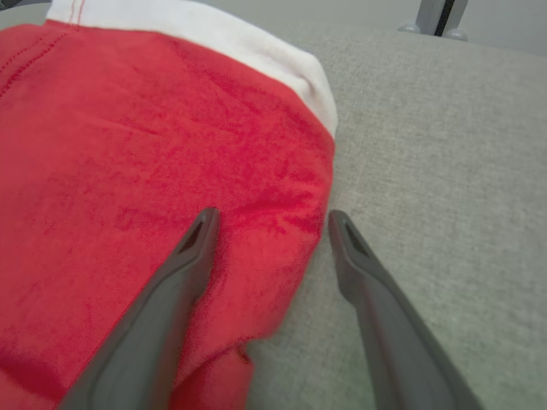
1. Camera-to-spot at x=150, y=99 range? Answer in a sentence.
That's 13.4 centimeters.
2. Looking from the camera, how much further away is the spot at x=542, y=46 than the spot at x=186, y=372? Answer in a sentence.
That's about 29.2 centimeters.
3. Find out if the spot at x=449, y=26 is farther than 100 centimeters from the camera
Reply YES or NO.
NO.
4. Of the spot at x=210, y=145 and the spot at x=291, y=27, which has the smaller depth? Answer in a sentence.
It's the spot at x=210, y=145.
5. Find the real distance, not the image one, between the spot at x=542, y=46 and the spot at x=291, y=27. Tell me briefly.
roughly 41.0 centimeters
